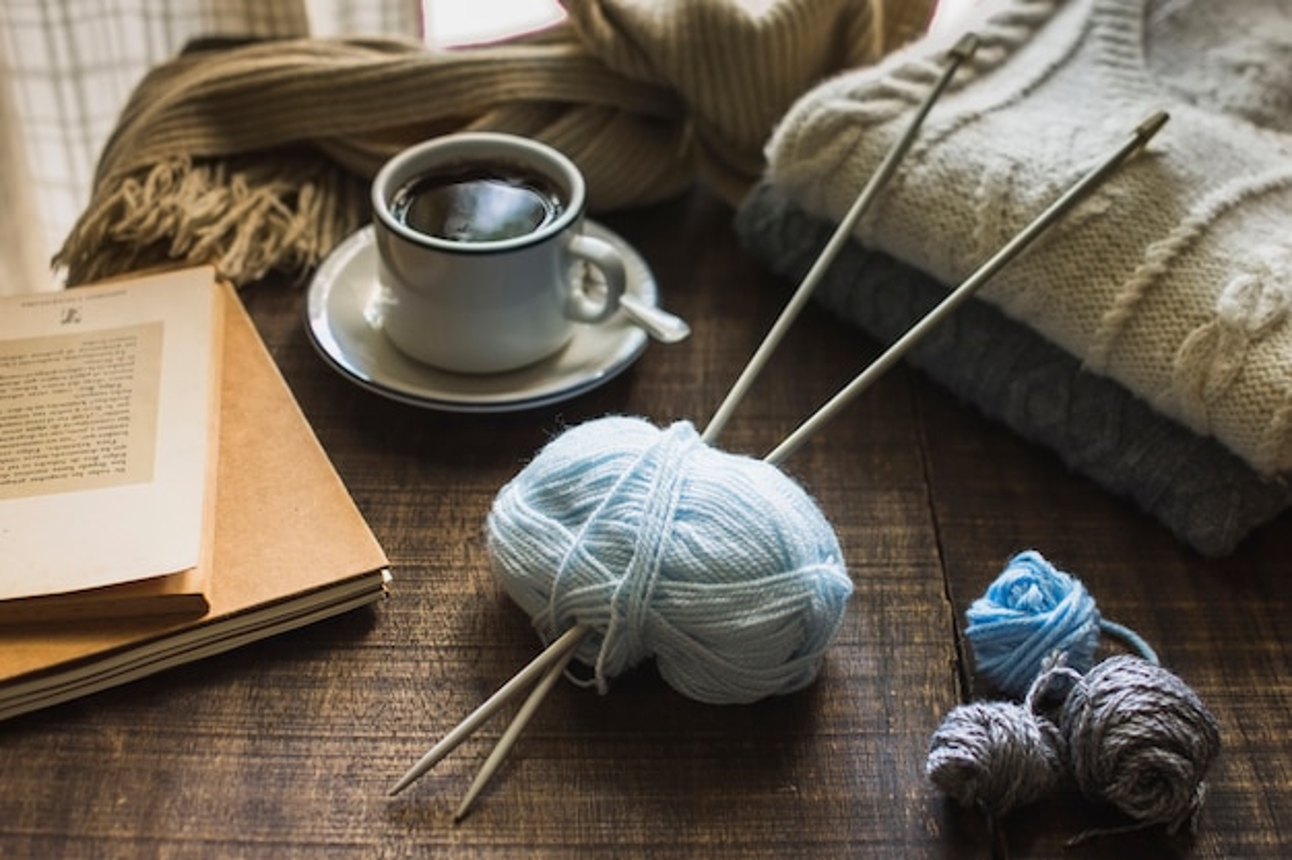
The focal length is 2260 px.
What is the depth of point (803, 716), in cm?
87.4
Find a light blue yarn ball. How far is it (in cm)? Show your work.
Position in the image: (673, 561)
Opposite edges: (500, 491), (838, 623)
Span in the image = √((838 - 500)² + (623 - 491)²) = 363 px
Real span ≈ 13.7 cm
Distance from the camera = focal length × real span / span in the image = 2260 × 13.7 / 363 = 85.3 cm
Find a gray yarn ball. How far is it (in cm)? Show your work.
Position in the image: (1140, 741)
Opposite edges: (1092, 669), (1193, 823)
Span in the image = √((1193 - 1092)² + (823 - 669)²) = 184 px
Real span ≈ 6.7 cm
Distance from the camera = focal length × real span / span in the image = 2260 × 6.7 / 184 = 82.3 cm
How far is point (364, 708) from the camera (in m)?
0.866
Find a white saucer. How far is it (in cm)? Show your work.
Position in the image: (442, 390)
Opposite edges: (310, 328), (636, 357)
Span in the image = √((636 - 310)² + (357 - 328)²) = 327 px
Real span ≈ 14.5 cm
Distance from the camera = focal length × real span / span in the image = 2260 × 14.5 / 327 = 100.2 cm
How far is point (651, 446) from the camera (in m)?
0.867
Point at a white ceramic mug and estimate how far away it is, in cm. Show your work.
Position in the image: (488, 269)
Opposite edges: (372, 184), (595, 322)
Span in the image = √((595 - 372)² + (322 - 184)²) = 262 px
Real span ≈ 11.3 cm
Distance from the camera = focal length × real span / span in the image = 2260 × 11.3 / 262 = 97.5 cm
